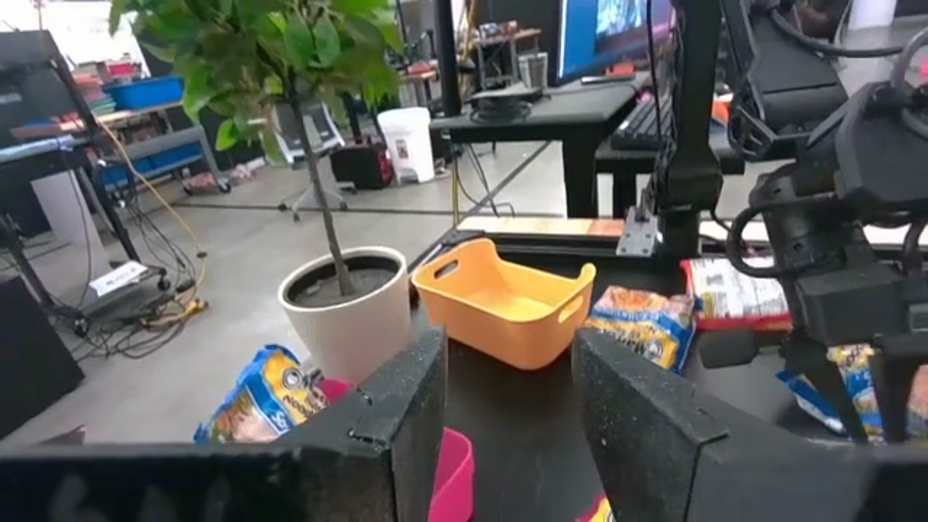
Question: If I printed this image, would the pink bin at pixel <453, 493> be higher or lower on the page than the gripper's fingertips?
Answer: lower

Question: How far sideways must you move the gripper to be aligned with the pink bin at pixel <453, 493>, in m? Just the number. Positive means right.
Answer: -0.022

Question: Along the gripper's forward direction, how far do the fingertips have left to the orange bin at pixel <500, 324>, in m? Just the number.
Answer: 0.345

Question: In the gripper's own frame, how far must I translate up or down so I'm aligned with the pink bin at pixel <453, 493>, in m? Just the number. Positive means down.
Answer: 0.220

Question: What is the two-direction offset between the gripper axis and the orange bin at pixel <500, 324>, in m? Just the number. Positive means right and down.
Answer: (0.023, 0.170)

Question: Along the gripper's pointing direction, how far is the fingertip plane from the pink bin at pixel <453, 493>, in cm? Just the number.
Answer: 17.0

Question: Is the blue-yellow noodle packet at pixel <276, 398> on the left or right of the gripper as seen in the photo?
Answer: left

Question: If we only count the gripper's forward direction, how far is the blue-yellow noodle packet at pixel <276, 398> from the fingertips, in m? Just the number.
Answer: 0.235

